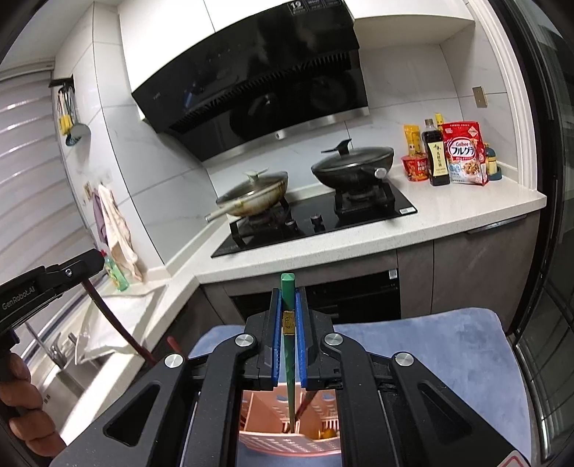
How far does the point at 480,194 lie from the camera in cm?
57.6

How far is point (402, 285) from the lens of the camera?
0.66 m

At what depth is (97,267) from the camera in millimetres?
128

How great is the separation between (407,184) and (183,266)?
103.0cm

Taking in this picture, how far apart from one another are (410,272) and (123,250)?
3.499 ft

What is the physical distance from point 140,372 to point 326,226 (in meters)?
0.75

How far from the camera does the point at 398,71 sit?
81.0cm

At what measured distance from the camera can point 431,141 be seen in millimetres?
695

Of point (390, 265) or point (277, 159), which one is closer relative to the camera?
point (390, 265)

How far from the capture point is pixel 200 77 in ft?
2.18

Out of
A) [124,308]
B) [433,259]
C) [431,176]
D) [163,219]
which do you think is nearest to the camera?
[433,259]

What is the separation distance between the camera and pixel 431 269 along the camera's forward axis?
0.61 m

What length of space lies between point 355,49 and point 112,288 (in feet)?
4.83

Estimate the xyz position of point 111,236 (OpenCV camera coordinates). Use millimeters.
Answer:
(-722, 7, 734)

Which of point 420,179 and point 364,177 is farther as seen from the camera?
point 420,179

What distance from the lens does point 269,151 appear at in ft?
3.68

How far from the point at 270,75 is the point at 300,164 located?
19.73 inches

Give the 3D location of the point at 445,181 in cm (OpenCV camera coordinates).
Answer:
(63.4, -21.3, 74.1)

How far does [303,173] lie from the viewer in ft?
3.76

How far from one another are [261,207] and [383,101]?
78.2 centimetres

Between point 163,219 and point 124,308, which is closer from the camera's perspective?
point 124,308

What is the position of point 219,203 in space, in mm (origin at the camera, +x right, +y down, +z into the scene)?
(-274, -122, 890)

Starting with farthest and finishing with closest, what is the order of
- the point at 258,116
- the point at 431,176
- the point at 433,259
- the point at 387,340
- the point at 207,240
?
the point at 207,240
the point at 258,116
the point at 431,176
the point at 433,259
the point at 387,340
